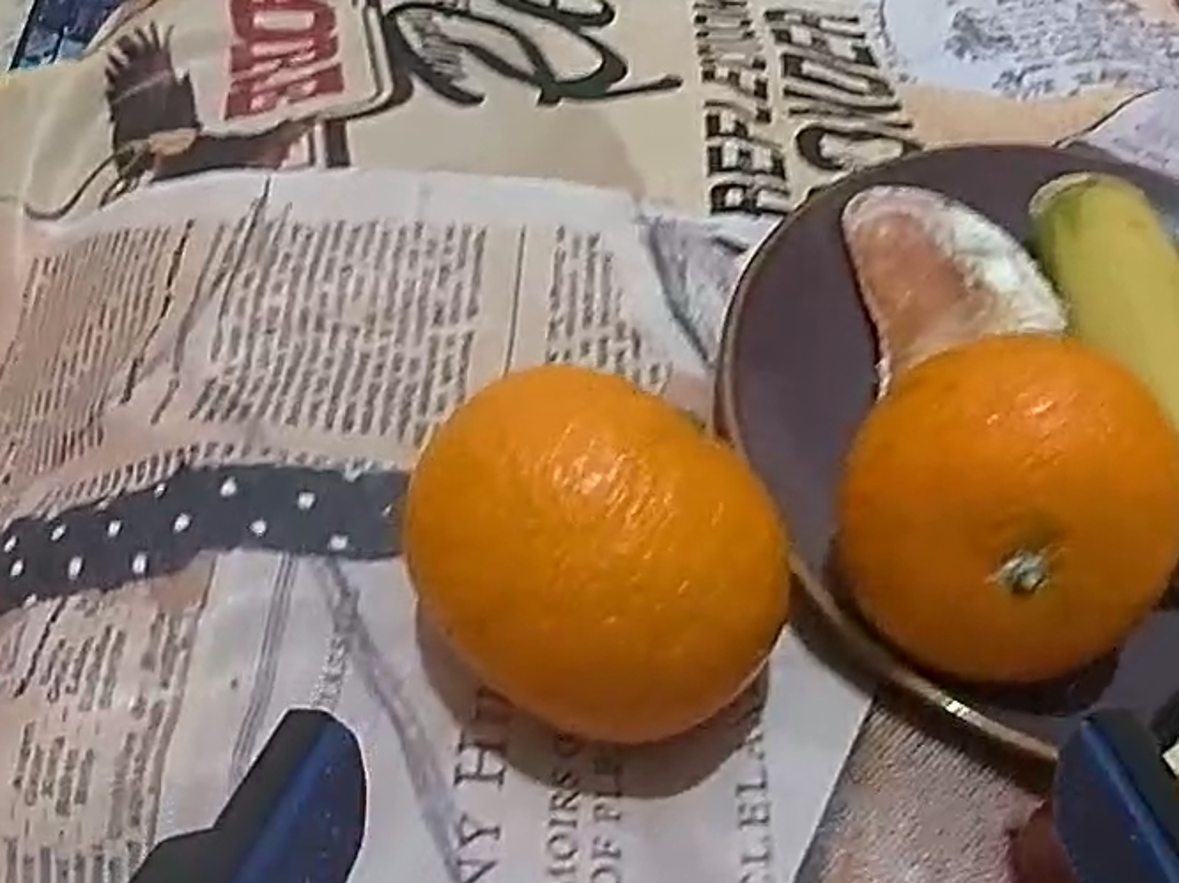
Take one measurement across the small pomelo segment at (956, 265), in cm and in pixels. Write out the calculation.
True size ≈ 4.1 cm
Edges: (863, 298), (1021, 244)
Apparent size = √((1021 − 863)² + (298 − 244)²) = 167 px
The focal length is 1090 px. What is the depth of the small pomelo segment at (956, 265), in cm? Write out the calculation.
Depth = focal length × true size ÷ apparent size = 1090 × 4.1 ÷ 167 = 26.8 cm
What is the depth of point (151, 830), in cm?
16.0
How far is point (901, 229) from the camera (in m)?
0.267
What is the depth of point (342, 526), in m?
0.202
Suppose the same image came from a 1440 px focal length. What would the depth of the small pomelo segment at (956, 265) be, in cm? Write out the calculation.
Depth = focal length × true size ÷ apparent size = 1440 × 4.1 ÷ 167 = 35.4 cm
